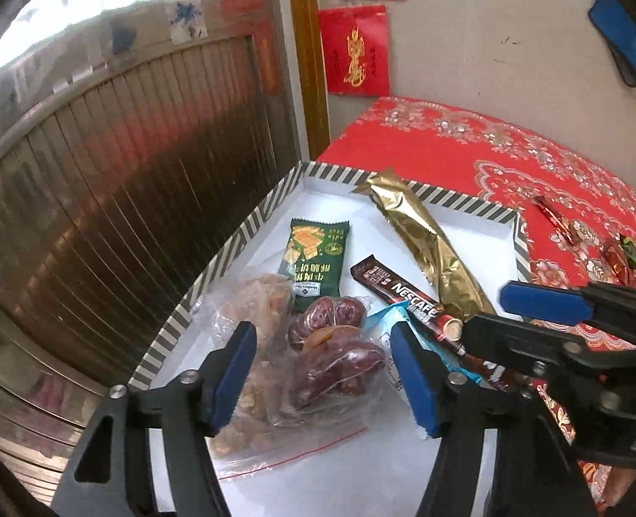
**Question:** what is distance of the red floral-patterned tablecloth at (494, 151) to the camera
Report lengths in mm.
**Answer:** 343

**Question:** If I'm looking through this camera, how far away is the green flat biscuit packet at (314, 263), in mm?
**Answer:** 198

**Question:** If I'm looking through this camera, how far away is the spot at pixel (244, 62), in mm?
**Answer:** 391

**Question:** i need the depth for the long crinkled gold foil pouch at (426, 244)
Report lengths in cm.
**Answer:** 17.1

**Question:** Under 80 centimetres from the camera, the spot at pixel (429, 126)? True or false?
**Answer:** true

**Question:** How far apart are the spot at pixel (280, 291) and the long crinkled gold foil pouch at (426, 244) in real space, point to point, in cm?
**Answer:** 10.5

